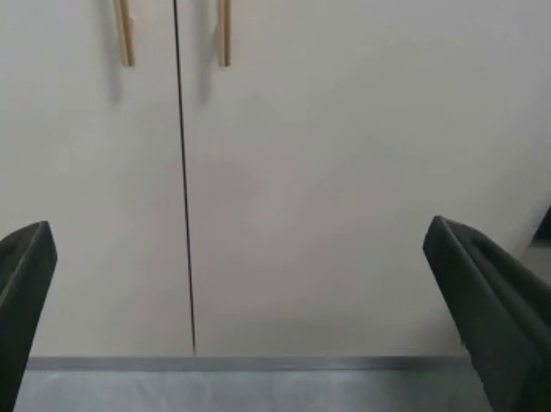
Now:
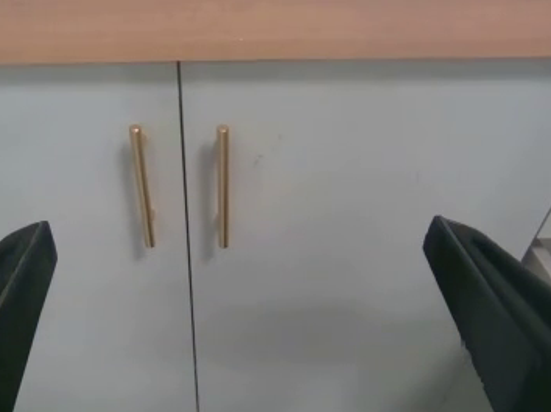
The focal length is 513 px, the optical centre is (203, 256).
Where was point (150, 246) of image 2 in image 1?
[129, 66]
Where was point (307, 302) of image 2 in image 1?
[328, 170]
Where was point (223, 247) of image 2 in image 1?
[224, 68]
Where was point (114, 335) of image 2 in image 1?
[89, 222]
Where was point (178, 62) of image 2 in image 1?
out of view
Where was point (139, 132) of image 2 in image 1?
out of view
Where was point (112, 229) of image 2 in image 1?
[80, 50]
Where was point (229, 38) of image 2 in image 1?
out of view
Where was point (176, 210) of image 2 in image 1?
[162, 17]
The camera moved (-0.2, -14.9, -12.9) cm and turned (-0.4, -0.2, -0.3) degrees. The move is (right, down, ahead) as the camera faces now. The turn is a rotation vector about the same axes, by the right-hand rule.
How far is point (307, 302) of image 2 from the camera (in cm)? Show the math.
In image 1: (328, 170)
Lens distortion: small
Corrected for the turn = (328, 170) rotated by (0.4, 0.2, 0.3) degrees = (331, 167)
Parallax in y = 167 - 302 = -135 px
Pixels from centre = 167 - 256 = -89 px
Depth = (focal length × move down - pixels from centre × move ahead) / parallax = (513 × (-14.9) - (-89) × (-12.9)) / (-135) = (-7643.7 - 1148.1) / (-135) = -8791.8 / (-135) = 65.1 cm
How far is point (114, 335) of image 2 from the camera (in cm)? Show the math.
In image 1: (89, 222)
Lens distortion: small
Corrected for the turn = (89, 222) rotated by (0.4, 0.2, 0.3) degrees = (91, 218)
Parallax in y = 218 - 335 = -117 px
Pixels from centre = 218 - 256 = -38 px
Depth = (focal length × move down - pixels from centre × move ahead) / parallax = (513 × (-14.9) - (-38) × (-12.9)) / (-117) = (-7643.7 - 490.2) / (-117) = -8133.9 / (-117) = 69.5 cm
